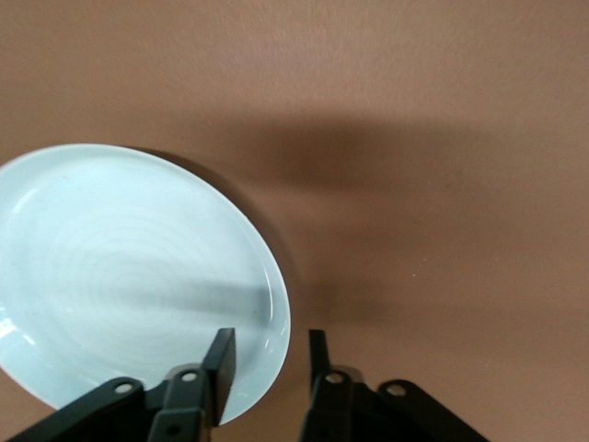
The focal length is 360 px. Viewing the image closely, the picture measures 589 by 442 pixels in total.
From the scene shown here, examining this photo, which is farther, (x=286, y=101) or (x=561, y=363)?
(x=561, y=363)

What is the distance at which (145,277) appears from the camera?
0.668 ft

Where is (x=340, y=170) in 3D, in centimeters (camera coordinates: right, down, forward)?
(2.2, -2.6, 17.7)

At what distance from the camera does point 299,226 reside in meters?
0.189

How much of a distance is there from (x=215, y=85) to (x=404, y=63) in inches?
3.45

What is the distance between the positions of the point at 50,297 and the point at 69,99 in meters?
0.119

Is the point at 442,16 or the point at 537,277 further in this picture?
the point at 537,277

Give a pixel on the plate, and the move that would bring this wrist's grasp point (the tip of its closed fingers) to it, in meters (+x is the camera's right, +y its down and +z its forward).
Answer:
[121,277], offset (-0.091, -0.028, 0.041)

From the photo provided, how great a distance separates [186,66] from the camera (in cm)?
16.7

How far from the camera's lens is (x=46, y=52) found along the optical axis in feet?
0.556

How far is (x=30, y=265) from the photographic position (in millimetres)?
207

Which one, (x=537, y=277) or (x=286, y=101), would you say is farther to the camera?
(x=537, y=277)

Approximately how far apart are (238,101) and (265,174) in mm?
37

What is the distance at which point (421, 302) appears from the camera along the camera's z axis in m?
0.199

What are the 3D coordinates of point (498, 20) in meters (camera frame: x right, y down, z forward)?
(0.086, -0.086, 0.151)

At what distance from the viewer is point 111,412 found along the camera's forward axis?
10.0 centimetres

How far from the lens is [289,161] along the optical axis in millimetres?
178

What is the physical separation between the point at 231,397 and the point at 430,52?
0.214m
